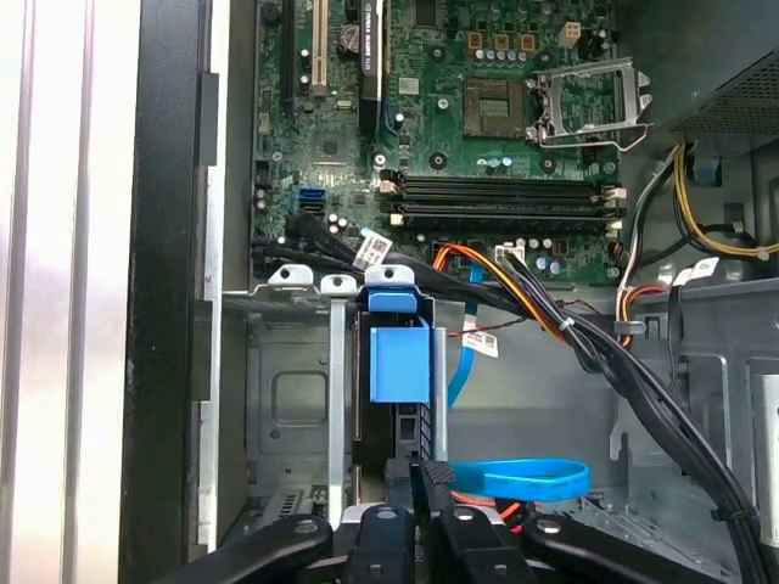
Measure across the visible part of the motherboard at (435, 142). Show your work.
Actual size ≈ 23.3 cm
Edge pixels: (256, 142), (607, 142)
Size in the image = 607 - 256 = 351 px
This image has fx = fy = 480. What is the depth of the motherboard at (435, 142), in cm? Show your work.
Depth = focal length * actual size / size in the image = 480 * 23.3 / 351 = 31.9 cm
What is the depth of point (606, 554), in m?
0.098
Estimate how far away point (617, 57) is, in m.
0.338
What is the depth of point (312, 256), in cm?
25.5
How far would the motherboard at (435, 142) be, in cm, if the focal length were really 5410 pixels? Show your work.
Depth = focal length * actual size / size in the image = 5410 * 23.3 / 351 = 359.1 cm
